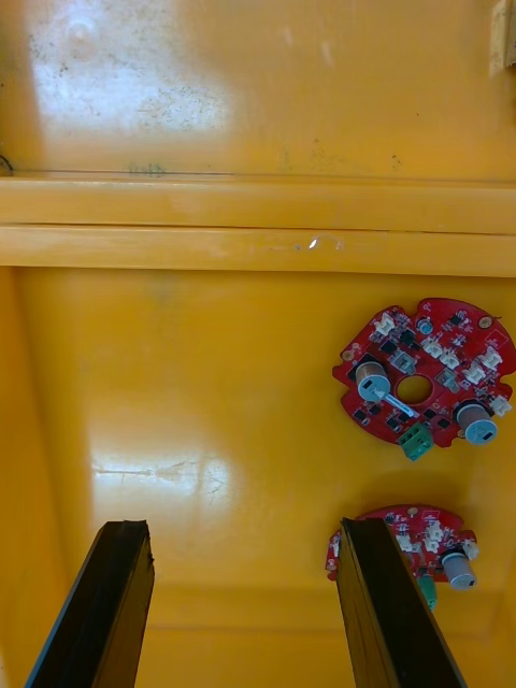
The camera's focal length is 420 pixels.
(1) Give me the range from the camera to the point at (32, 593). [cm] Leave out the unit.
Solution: 25.3
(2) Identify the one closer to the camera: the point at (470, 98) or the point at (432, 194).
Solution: point at (432, 194)
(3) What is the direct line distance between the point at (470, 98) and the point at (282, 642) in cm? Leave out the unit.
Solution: 34.8
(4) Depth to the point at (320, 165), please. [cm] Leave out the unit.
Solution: 20.0
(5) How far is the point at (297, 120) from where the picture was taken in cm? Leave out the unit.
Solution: 19.5
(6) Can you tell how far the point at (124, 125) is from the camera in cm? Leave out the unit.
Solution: 19.7
